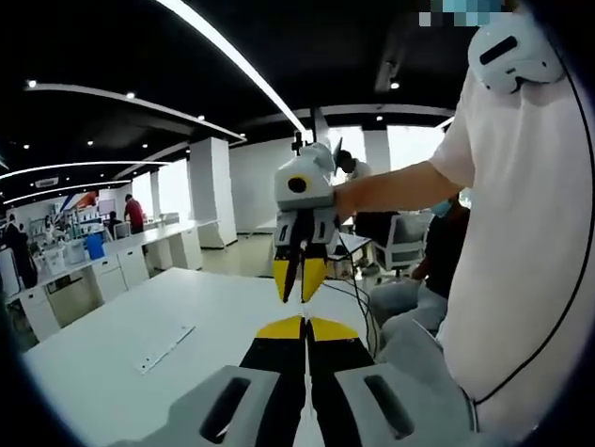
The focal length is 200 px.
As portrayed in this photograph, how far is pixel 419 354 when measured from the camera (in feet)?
0.869

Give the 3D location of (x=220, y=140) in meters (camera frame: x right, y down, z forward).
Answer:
(-1.917, -2.041, 4.373)

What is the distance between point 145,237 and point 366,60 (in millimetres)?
4286

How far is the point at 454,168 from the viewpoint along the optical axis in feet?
0.836

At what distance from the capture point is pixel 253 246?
14.196 feet

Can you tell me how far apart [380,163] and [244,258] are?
3774 millimetres

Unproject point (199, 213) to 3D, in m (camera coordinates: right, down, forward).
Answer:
(-2.346, -0.249, 4.376)

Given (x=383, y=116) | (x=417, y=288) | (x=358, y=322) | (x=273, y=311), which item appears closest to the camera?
(x=358, y=322)

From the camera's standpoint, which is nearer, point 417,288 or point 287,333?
point 287,333

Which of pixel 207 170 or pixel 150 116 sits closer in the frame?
pixel 150 116

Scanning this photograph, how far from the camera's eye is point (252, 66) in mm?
1618

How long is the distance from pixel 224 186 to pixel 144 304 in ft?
13.838

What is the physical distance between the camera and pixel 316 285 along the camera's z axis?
0.202m

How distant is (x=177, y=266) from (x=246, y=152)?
11.790 ft

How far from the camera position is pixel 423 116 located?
386.3cm

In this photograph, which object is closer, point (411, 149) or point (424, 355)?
point (424, 355)

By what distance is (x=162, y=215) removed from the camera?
4.370 meters

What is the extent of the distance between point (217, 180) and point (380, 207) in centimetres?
458.7

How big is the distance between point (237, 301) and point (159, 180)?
6.357m

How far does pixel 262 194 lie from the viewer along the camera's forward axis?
521.3 cm

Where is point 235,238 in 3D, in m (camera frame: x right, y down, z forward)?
(-1.567, 0.377, 4.858)

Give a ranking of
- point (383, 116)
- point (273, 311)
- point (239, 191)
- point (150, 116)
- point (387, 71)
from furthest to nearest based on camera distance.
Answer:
point (239, 191), point (383, 116), point (150, 116), point (387, 71), point (273, 311)

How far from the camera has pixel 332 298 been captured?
0.741m
